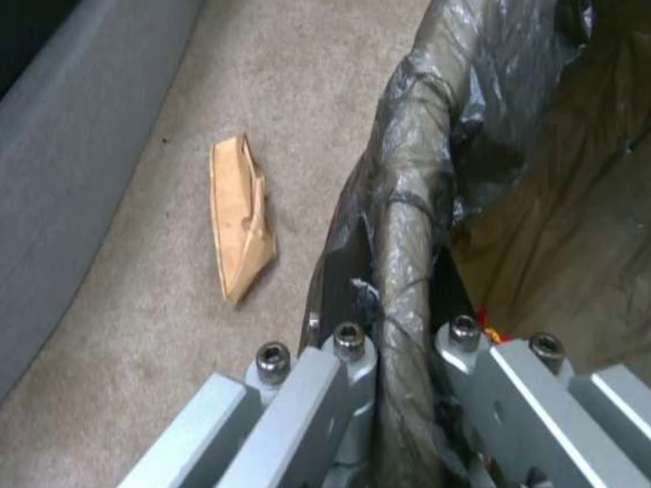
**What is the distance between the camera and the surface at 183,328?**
About 0.520 m.

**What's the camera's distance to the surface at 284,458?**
About 0.067 m.

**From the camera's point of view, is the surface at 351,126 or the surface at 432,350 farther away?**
The surface at 351,126.

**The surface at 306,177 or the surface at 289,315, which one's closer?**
The surface at 289,315.

